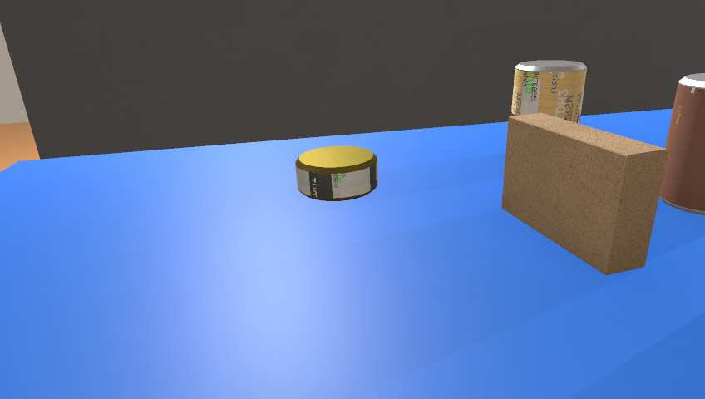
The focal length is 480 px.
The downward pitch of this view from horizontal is 22 degrees.
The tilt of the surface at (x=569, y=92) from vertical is 0 degrees.
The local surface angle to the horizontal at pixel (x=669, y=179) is 90 degrees.
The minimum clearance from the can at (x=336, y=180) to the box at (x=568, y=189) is 12.6 cm.
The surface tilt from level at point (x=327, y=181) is 90 degrees.
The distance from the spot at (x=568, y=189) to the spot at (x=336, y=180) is 20.6 cm.
